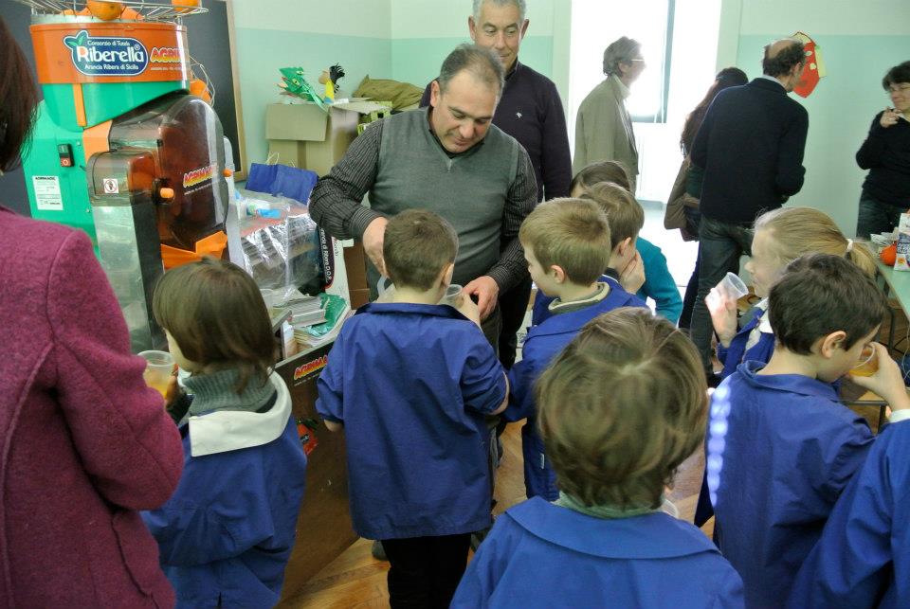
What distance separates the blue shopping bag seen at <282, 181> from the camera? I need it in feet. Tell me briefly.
About 11.8 ft from the camera.
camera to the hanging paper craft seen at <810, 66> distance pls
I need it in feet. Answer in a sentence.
It's about 14.9 ft away.
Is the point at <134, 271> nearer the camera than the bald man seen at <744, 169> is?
Yes
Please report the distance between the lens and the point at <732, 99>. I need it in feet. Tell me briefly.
About 12.0 ft.
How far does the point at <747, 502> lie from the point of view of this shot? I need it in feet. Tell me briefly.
7.1 ft.
